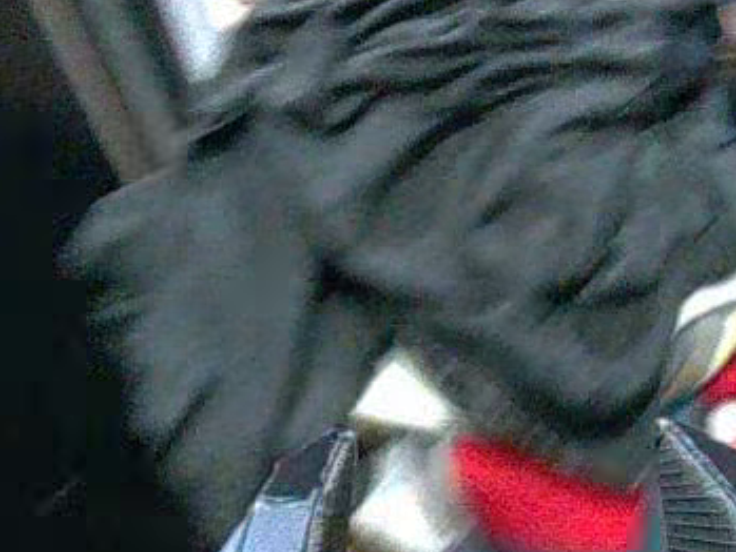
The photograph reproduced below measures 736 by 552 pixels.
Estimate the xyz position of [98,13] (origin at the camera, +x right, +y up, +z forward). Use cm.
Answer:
(-31.7, 30.7, 105.0)

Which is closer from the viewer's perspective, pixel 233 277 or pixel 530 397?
pixel 530 397

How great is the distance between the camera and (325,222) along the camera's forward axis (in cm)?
32.8

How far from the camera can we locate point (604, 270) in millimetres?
302

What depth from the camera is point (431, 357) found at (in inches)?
12.04

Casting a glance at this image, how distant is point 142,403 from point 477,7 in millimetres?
207

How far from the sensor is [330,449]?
10.1cm

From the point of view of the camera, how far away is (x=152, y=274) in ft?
1.21

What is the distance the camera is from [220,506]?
12.66 inches

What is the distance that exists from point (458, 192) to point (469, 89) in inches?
1.66

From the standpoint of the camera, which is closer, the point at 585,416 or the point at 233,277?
the point at 585,416

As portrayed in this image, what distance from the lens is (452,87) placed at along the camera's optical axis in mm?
335

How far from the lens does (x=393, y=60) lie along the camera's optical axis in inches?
13.31

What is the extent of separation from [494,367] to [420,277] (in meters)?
0.04

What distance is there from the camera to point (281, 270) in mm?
344

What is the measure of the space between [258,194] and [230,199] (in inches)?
0.68

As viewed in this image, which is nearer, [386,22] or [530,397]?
[530,397]

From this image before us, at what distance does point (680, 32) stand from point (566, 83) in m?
0.09

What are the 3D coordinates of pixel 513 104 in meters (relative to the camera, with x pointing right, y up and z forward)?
(0.056, 0.065, 0.331)

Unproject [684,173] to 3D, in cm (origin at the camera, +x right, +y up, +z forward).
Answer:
(12.2, 3.9, 33.1)

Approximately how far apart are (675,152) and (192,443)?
22.1cm
